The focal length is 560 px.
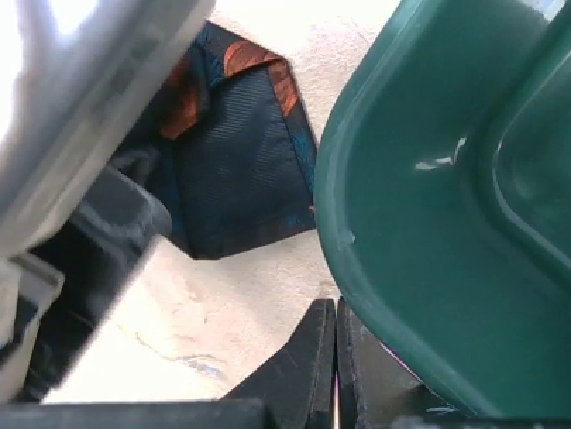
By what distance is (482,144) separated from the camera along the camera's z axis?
0.15 m

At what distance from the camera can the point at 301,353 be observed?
103 millimetres

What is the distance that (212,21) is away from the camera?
19.9cm

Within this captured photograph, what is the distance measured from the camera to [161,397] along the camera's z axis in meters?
0.24

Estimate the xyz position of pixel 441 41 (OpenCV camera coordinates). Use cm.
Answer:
(2.6, -2.9, 9.2)

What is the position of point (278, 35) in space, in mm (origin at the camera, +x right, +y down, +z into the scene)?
(-2, -59, 187)

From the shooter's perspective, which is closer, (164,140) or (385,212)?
(385,212)

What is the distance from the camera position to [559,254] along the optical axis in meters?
0.15

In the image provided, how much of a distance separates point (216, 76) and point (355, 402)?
0.462 ft

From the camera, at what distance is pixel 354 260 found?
0.295 feet

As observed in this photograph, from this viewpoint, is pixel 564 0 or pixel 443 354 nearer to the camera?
pixel 443 354

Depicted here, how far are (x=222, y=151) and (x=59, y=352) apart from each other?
3.52 inches

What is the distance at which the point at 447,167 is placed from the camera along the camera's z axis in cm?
14.7

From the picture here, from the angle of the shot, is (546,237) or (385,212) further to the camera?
(546,237)

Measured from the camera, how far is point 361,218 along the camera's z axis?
95mm

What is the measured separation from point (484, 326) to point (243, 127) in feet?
0.39

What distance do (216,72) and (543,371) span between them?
143 millimetres
